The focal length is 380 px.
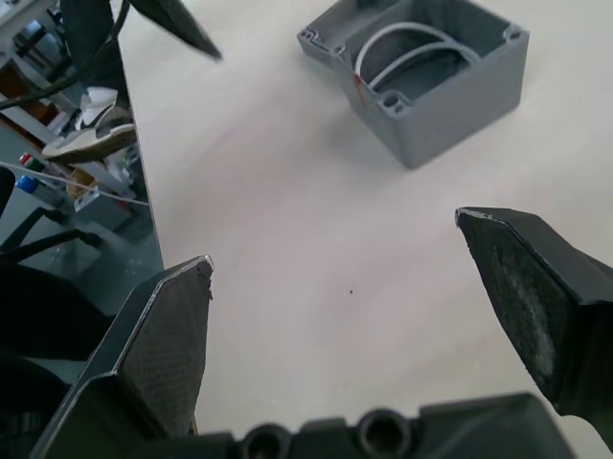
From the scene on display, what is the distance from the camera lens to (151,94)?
347 millimetres

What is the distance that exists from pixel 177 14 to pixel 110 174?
1.160m

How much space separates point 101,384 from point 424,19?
23.4cm

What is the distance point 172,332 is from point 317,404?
106 millimetres

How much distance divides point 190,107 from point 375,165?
7.17 inches

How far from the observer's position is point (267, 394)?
0.170m

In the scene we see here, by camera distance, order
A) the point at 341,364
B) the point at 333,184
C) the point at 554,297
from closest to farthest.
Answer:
the point at 554,297 → the point at 341,364 → the point at 333,184

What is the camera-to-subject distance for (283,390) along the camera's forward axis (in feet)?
0.555

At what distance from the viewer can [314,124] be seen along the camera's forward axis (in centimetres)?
25.9

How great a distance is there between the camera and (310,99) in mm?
275

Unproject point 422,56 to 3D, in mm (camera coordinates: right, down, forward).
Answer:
(68, -102, 223)

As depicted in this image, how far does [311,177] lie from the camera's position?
233mm

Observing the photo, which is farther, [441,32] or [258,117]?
[258,117]

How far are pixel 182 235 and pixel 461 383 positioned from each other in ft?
0.591

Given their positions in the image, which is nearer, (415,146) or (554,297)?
(554,297)

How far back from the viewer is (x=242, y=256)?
0.217 meters

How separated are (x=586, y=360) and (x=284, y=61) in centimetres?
30.3

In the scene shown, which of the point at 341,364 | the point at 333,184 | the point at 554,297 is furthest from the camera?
the point at 333,184

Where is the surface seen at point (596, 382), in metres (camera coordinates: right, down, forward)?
(0.047, 0.026, 0.062)

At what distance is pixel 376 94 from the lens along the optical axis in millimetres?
185

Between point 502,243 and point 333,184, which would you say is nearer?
point 502,243

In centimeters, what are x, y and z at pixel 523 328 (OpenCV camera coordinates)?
(4.3, 2.0, 7.5)

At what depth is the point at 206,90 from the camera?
12.76 inches
